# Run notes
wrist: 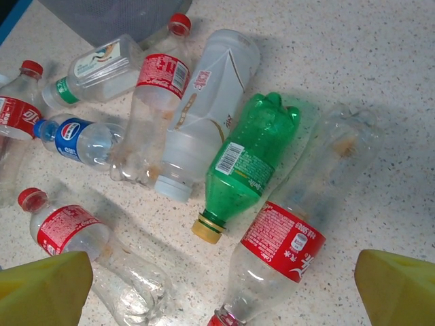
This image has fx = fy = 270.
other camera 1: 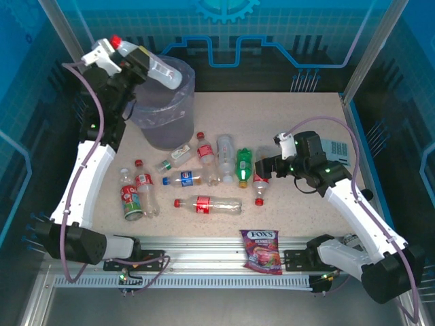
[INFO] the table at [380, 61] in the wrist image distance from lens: 30.1 centimetres
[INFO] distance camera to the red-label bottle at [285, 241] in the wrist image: 21.5 centimetres
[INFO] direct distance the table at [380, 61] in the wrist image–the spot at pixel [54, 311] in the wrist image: 36.2 centimetres
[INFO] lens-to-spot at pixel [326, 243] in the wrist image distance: 26.0 centimetres
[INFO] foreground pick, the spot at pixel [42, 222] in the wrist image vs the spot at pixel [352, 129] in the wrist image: the spot at pixel [352, 129] in the wrist image
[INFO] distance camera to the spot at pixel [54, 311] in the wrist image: 7.4 centimetres
